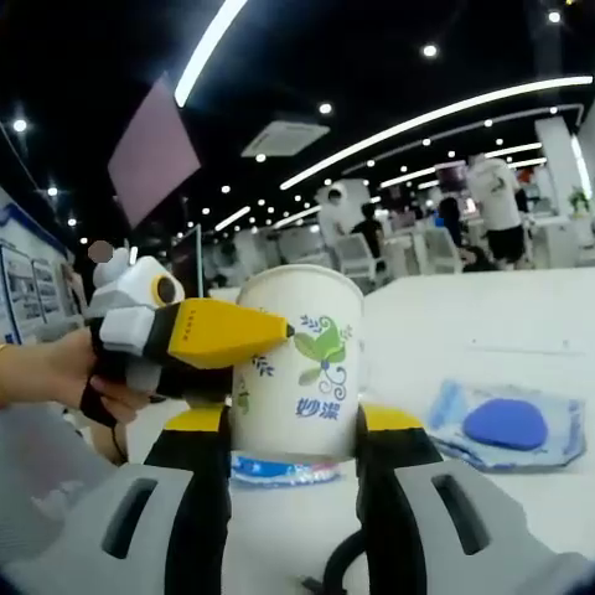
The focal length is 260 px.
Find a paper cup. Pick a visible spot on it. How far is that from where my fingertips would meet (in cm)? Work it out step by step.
Where the fingertips would meet: pixel (312, 399), depth ≈ 12.8 cm
Paper cup: pixel (298, 391), depth ≈ 8.6 cm
Ahead = object depth - fingertip depth = 8.6 - 12.8 = -4.2 cm
Right of the fingertips ≈ -0.9 cm
Down from the fingertips ≈ -2.2 cm
Straight-line distance = sqrt(ahead^2 + right^2 + down^2) = sqrt((-4.2)^2 + (-0.9)^2 + (-2.2)^2) = 4.8 cm
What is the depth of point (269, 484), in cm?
23.8
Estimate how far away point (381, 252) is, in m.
2.948
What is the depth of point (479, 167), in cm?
173.2
